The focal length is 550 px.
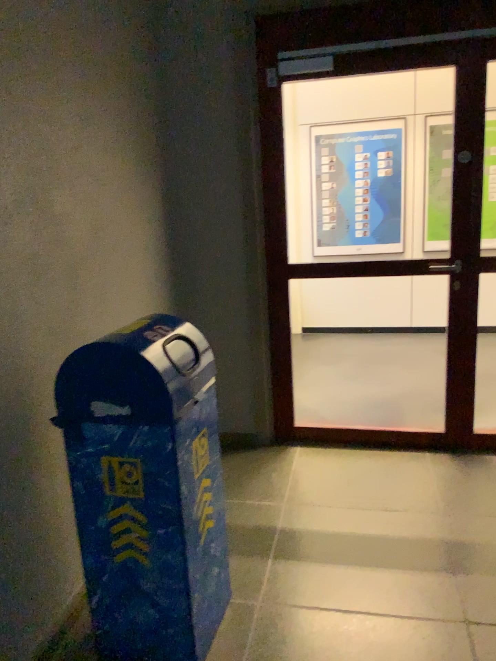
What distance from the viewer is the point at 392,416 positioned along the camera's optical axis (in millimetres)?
3717

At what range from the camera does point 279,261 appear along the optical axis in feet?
10.2

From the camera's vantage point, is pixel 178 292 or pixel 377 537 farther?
pixel 178 292

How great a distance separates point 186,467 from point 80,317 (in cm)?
81

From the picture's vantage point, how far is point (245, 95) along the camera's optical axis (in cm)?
292

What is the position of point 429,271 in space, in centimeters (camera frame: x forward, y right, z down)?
(300, 100, -29)

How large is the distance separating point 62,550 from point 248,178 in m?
2.01

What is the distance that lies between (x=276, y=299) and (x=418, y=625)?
5.78 ft

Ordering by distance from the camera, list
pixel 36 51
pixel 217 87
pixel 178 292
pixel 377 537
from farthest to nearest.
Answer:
pixel 178 292 > pixel 217 87 > pixel 377 537 > pixel 36 51

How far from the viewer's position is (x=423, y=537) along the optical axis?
7.74 ft

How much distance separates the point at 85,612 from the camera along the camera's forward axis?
1983mm

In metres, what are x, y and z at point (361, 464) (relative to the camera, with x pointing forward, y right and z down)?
(3.04, 0.64, 0.78)

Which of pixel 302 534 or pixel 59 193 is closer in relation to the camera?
pixel 59 193

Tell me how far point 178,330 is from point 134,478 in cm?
46

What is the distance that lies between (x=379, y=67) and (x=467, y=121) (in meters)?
0.52

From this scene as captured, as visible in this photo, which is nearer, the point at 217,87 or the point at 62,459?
the point at 62,459

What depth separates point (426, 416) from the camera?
3.69 meters

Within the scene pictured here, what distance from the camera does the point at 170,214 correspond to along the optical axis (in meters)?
3.12

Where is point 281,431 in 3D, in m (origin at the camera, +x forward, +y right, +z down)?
(3.33, 0.21, 0.66)

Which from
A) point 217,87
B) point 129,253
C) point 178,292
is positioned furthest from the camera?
point 178,292

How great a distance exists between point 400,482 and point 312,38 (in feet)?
7.64

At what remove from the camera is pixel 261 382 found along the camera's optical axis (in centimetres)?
321

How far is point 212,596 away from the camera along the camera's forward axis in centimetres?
190
